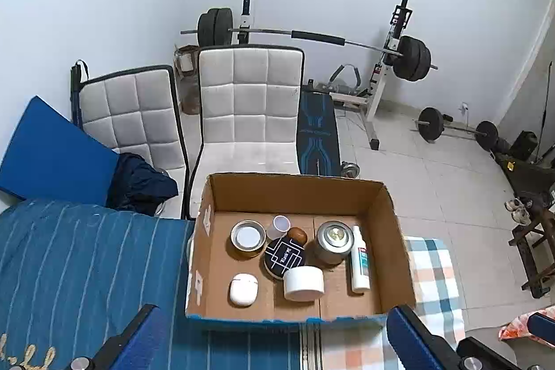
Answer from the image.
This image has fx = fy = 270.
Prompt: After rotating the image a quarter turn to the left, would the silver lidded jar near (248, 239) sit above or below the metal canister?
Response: below

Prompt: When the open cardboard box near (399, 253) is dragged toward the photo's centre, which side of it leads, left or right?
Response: left

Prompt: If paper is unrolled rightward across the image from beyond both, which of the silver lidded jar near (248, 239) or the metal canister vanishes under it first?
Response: the silver lidded jar

